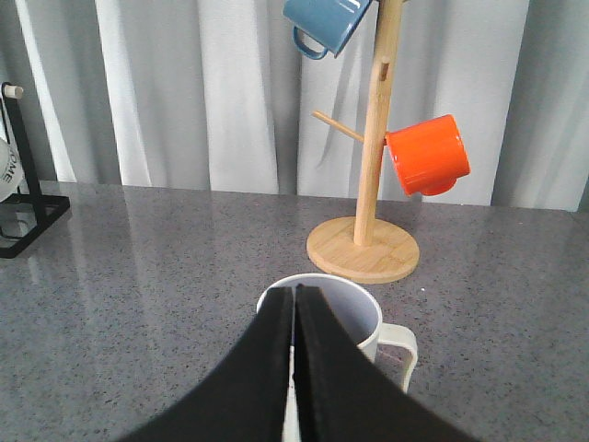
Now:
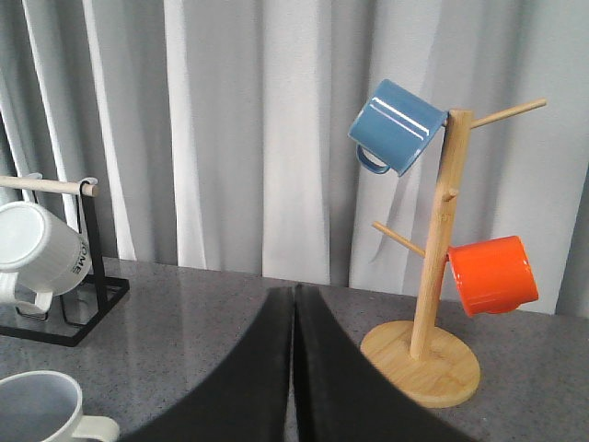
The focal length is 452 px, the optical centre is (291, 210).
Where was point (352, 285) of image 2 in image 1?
[300, 193]
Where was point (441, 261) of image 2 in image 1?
[379, 144]
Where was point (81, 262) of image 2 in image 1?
[11, 170]
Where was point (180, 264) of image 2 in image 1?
[124, 183]
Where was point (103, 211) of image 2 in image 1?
[35, 132]
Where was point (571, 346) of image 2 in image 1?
[504, 230]
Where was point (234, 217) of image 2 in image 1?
[176, 131]
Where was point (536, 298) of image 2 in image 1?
[467, 172]
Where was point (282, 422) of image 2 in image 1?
on the gripper
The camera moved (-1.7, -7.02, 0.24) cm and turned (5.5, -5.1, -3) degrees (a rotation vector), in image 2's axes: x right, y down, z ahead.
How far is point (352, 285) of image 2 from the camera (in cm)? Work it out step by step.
Match in image 1: (300, 193)
Lens distortion: small
Corrected for the turn = (300, 193) rotated by (-5.5, 5.1, 3) degrees = (340, 238)
Disparity in y = 238 - 285 = -47 px
Pixels from centre = 238 - 210 = 28 px
Depth = (focal length * move down - pixels from centre * move ahead) / disparity = (452 * (-7.02) - 28 * 0.24) / (-47) = (-3173.04 - 6.72) / (-47) = -3179.76 / (-47) = 67.7 cm
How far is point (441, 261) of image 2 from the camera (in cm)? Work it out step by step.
Match in image 1: (379, 144)
Lens distortion: small
Corrected for the turn = (379, 144) rotated by (-5.5, 5.1, 3) degrees = (423, 193)
Disparity in y = 193 - 261 = -68 px
Pixels from centre = 193 - 210 = -17 px
Depth = (focal length * move down - pixels from centre * move ahead) / disparity = (452 * (-7.02) - (-17) * 0.24) / (-68) = (-3173.04 - (-4.08)) / (-68) = -3168.96 / (-68) = 46.6 cm
